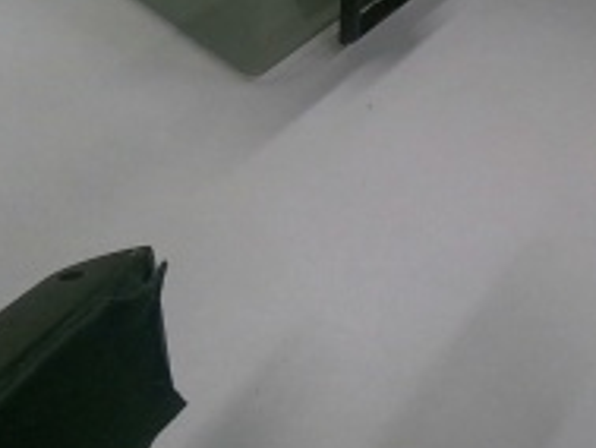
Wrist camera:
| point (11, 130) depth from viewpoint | 16 cm |
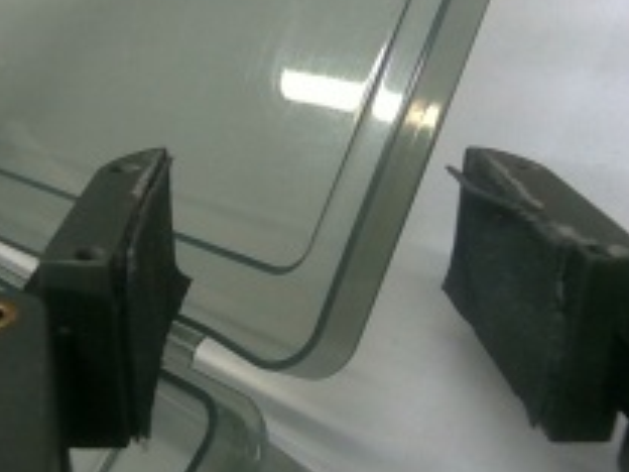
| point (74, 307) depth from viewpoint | 7 cm |
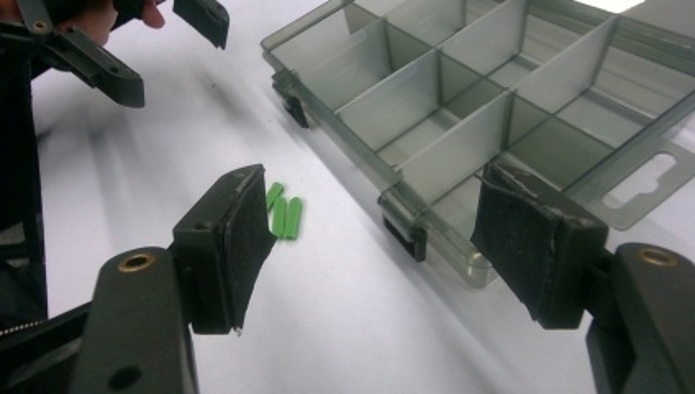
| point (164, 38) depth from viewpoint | 37 cm |
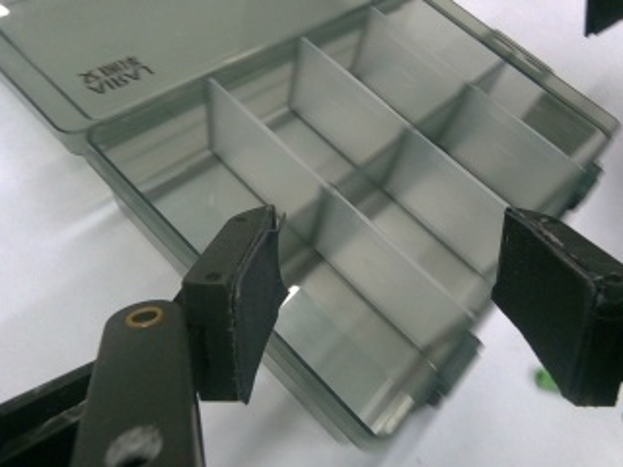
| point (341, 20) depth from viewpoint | 20 cm |
